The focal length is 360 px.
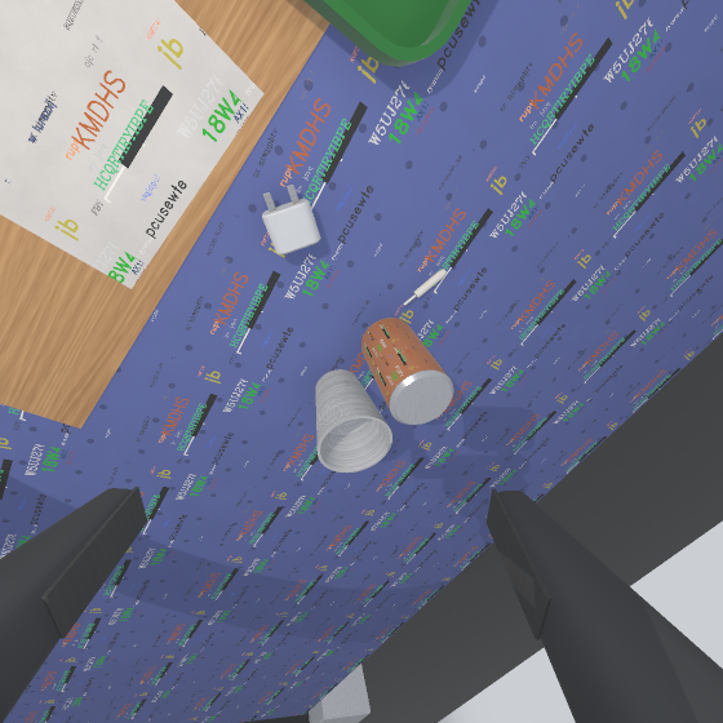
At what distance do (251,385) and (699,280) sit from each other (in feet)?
2.113

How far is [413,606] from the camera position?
87.7 centimetres

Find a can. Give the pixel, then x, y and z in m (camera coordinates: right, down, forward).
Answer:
(406, 372), at (0.042, 0.010, 0.335)

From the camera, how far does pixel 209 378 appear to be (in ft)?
1.359

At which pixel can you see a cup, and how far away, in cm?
(353, 435), 43.7 cm

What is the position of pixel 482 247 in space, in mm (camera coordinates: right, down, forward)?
(137, -130, 408)

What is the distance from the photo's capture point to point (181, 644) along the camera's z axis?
0.712 meters

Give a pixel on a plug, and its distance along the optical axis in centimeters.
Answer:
(291, 224), 32.2 centimeters

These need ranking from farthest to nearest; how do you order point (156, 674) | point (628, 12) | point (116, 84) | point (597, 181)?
point (156, 674) → point (597, 181) → point (628, 12) → point (116, 84)

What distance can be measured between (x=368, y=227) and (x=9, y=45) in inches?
11.22

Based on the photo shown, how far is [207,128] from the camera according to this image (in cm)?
29.1

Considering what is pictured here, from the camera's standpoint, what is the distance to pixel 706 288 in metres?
0.532

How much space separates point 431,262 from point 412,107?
146 millimetres

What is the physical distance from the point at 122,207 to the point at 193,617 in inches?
28.31

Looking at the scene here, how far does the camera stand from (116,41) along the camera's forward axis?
0.832 feet

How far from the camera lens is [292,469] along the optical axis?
525 millimetres

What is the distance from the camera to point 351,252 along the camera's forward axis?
0.375 metres

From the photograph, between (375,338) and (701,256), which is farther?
(701,256)

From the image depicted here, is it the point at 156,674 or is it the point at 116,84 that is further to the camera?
the point at 156,674

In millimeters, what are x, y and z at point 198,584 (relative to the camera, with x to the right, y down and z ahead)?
(-281, 384, 619)
